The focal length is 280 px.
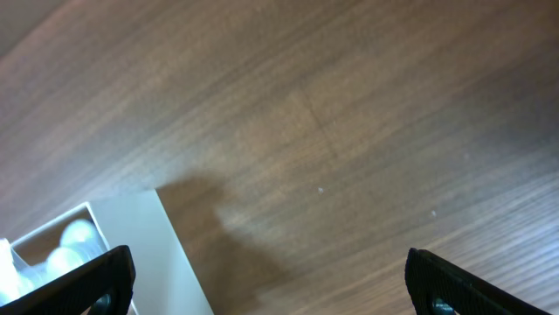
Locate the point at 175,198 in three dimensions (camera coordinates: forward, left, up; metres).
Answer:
(0.355, 0.128, -0.052)

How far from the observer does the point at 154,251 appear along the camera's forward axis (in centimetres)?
31.6

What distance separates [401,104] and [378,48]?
66 mm

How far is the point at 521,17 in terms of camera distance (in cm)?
28.3

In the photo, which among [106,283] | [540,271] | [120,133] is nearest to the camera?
[106,283]

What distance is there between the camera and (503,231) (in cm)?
28.5

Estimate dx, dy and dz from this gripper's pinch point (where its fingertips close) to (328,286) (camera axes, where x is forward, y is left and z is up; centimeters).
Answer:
(22.3, -5.9, -11.1)

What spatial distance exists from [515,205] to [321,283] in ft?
0.70

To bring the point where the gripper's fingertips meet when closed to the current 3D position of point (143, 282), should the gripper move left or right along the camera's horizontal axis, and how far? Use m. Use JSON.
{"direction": "left", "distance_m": 0.134}

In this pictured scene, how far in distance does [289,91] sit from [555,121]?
0.877 ft

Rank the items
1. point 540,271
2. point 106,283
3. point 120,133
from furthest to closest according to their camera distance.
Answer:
1. point 120,133
2. point 540,271
3. point 106,283

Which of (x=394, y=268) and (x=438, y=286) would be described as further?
(x=394, y=268)

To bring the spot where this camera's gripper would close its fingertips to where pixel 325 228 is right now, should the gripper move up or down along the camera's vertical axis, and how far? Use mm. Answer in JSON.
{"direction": "down", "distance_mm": 46}

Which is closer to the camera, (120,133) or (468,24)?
(468,24)

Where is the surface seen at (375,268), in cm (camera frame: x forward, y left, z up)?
(30.8, -10.7, -12.2)

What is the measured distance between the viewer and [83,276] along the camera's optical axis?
0.226ft

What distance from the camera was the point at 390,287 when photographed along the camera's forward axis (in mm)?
305

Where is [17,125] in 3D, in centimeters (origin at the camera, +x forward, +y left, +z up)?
(40.5, 37.3, 4.4)

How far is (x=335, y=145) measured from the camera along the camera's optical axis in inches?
12.50

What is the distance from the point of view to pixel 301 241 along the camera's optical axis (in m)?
0.32

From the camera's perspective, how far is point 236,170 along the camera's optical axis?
34.0 centimetres

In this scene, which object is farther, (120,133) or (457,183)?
(120,133)

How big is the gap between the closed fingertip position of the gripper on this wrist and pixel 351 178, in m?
0.23

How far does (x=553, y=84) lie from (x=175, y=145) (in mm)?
411

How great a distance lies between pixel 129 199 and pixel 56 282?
282 mm

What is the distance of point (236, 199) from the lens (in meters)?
0.34

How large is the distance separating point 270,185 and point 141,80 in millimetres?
216
